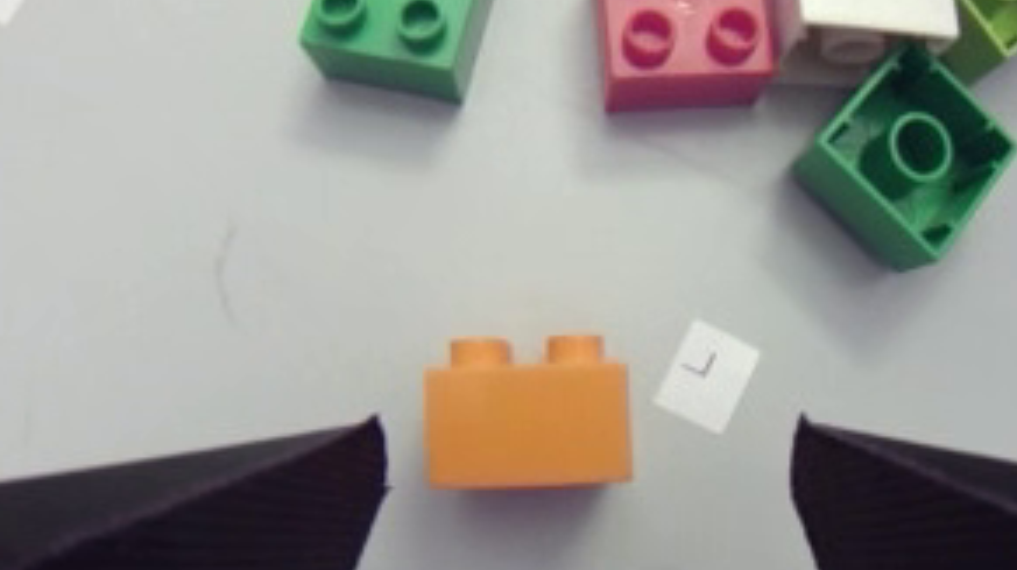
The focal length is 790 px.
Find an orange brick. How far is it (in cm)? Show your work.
Location: (522, 417)
Edges: (428, 416), (628, 409)
Apparent size = √((628 - 428)² + (416 - 409)²) = 200 px
Real size ≈ 3.1 cm
Distance from the camera = focal length × real size / apparent size = 790 × 3.1 / 200 = 12.2 cm
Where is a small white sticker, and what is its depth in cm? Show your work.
Location: (707, 379)
Edges: (688, 416), (728, 338)
Apparent size = √((728 - 688)² + (416 - 338)²) = 88 px
Real size ≈ 1.7 cm
Distance from the camera = focal length × real size / apparent size = 790 × 1.7 / 88 = 15.3 cm
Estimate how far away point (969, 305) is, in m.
0.156
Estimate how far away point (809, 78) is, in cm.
15.9
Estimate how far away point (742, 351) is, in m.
0.153
